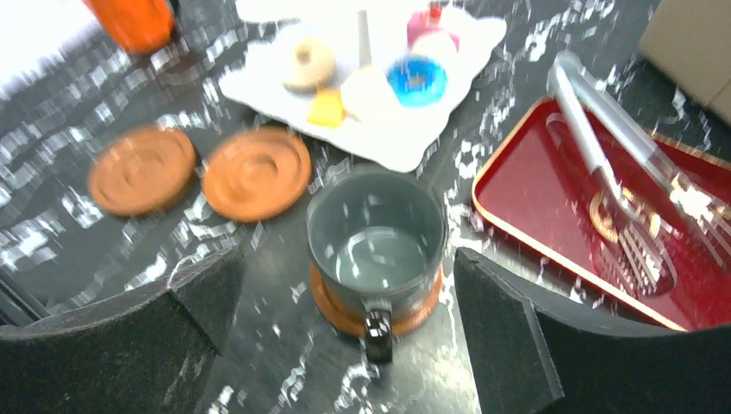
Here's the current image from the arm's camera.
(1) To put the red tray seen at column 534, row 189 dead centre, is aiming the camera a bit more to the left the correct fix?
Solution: no
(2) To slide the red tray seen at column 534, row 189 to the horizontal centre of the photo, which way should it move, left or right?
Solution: left
